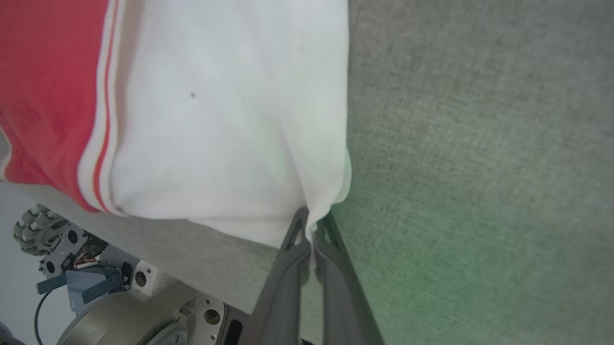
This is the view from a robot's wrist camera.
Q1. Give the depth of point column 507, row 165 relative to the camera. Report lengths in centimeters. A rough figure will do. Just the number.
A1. 8

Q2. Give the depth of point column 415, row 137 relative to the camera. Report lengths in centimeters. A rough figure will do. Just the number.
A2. 8

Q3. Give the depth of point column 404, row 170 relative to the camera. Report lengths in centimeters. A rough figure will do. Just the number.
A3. 9

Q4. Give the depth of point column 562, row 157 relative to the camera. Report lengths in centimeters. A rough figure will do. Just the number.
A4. 7

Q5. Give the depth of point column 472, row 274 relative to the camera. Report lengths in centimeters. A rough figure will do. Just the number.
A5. 9

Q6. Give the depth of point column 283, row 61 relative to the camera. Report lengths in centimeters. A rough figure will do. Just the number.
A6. 8

